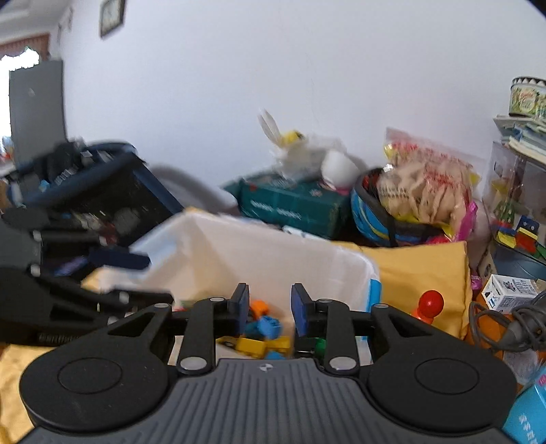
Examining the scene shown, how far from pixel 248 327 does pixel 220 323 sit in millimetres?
234

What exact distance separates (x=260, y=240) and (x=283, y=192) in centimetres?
27.3

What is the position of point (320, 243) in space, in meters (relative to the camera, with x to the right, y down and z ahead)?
(0.056, 0.015, 0.285)

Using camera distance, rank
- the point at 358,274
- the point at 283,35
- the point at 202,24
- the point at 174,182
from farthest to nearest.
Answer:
the point at 174,182
the point at 202,24
the point at 283,35
the point at 358,274

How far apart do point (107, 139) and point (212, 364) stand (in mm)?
1594

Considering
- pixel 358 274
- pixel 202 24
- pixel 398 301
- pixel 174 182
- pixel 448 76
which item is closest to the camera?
pixel 358 274

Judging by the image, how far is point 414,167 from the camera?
0.446 metres

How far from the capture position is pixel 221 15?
0.587m

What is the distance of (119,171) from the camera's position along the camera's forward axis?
579 millimetres

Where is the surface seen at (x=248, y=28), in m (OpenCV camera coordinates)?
(-0.066, -0.594, 0.578)

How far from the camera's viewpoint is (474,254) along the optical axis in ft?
1.441

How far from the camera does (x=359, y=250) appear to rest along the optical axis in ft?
1.426

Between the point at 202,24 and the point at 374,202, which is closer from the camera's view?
the point at 374,202

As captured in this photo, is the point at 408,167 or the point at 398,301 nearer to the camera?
the point at 398,301

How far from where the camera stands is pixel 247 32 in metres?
0.584

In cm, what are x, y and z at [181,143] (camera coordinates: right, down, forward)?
(-34.9, -33.7, 90.8)

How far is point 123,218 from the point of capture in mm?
881

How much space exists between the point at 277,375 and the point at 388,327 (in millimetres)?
44

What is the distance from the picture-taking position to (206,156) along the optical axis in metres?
0.873

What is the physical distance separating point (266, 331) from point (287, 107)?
0.581 metres

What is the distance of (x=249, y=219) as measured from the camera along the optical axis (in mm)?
626

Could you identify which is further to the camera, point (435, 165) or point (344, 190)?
point (344, 190)

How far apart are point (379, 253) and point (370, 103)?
372mm
